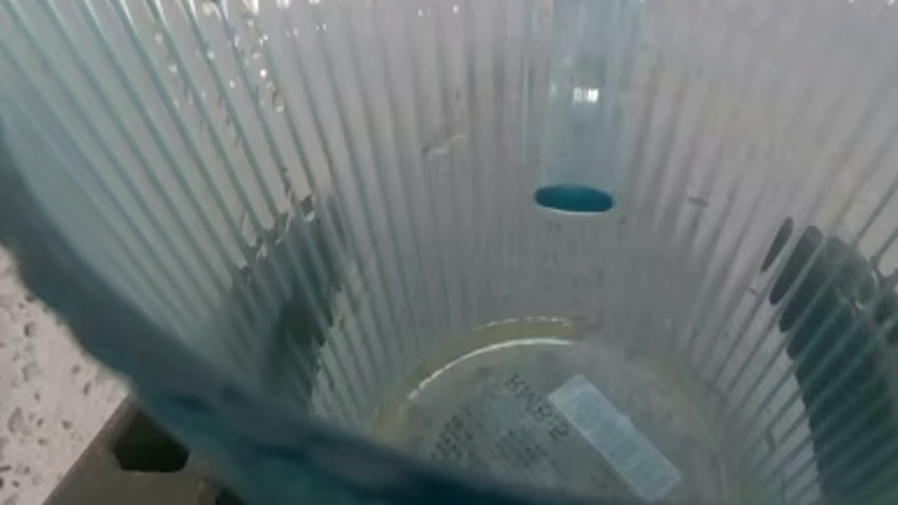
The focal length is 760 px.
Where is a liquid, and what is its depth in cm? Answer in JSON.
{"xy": [536, 408], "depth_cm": 15.2}
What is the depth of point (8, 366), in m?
0.16
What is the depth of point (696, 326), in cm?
15.3
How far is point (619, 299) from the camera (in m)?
0.16
